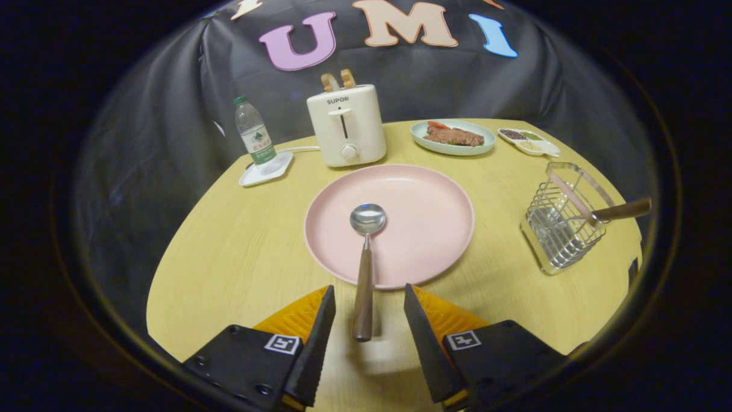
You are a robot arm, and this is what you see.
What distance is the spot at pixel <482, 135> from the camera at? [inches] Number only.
16.6
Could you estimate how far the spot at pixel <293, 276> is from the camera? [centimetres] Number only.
21.1
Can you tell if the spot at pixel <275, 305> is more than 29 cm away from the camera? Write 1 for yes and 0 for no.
0
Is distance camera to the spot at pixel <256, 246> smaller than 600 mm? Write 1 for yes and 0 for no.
1
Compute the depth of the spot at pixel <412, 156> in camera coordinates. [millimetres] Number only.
401
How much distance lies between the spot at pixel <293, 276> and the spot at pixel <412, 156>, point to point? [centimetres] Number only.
34.2
